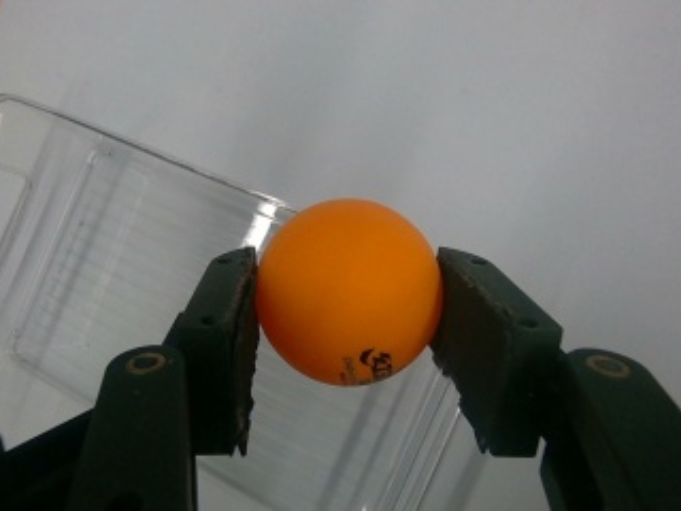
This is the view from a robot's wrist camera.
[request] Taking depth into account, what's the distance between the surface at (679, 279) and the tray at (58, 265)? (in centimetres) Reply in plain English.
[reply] The actual distance between the surface at (679, 279) and the tray at (58, 265) is close to 35.5 cm.
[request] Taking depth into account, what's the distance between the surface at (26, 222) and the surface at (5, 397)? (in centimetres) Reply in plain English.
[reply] The actual distance between the surface at (26, 222) and the surface at (5, 397) is close to 11.8 cm.
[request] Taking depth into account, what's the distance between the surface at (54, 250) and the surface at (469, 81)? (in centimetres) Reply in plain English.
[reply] The actual distance between the surface at (54, 250) and the surface at (469, 81) is close to 27.9 cm.
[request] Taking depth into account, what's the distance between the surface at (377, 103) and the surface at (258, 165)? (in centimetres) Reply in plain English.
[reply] The actual distance between the surface at (377, 103) and the surface at (258, 165) is close to 7.8 cm.
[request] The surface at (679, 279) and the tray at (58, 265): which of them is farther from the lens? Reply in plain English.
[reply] Seen from the camera, of the surface at (679, 279) and the tray at (58, 265) the further one is the tray at (58, 265).
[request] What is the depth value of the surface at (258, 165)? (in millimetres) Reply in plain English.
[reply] The surface at (258, 165) lies at roughly 275 mm from the camera.
